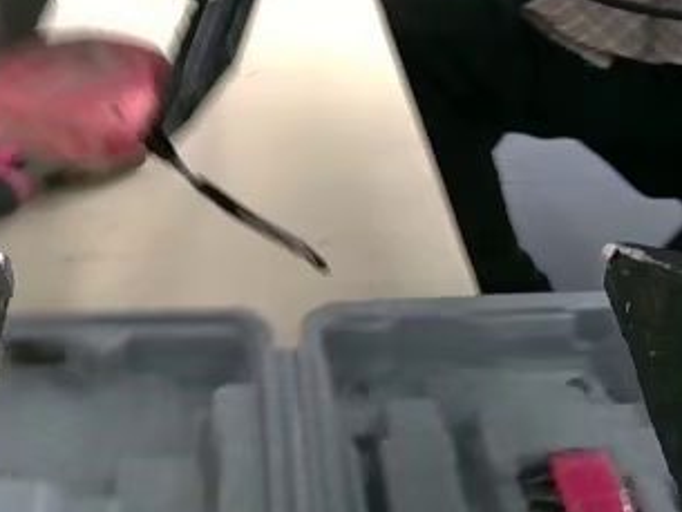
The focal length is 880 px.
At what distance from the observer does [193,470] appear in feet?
0.794

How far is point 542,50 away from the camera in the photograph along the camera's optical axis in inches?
33.67

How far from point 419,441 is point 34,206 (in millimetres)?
195

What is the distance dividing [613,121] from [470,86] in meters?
0.137

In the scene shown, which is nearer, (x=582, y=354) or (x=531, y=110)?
(x=582, y=354)

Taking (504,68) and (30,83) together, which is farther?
(504,68)

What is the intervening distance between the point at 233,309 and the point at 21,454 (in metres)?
0.077

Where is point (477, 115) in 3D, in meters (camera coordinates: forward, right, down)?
(0.900, 0.135, -0.141)

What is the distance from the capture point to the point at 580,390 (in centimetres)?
27.0

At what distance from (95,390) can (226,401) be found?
43mm

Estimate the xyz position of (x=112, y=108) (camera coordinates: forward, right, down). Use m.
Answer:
(0.259, -0.068, -0.044)

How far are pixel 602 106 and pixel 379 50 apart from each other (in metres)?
0.461

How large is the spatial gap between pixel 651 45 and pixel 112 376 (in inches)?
27.18

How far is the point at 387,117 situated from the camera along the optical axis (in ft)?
1.349

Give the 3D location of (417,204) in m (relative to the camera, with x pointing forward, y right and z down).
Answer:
(0.358, 0.030, -0.021)

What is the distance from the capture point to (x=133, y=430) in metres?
0.253

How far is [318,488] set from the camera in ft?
0.768

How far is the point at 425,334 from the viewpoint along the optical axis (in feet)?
0.927

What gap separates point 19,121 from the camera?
0.855 feet

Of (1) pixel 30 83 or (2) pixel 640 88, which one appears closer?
(1) pixel 30 83

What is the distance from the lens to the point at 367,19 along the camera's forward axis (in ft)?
1.629
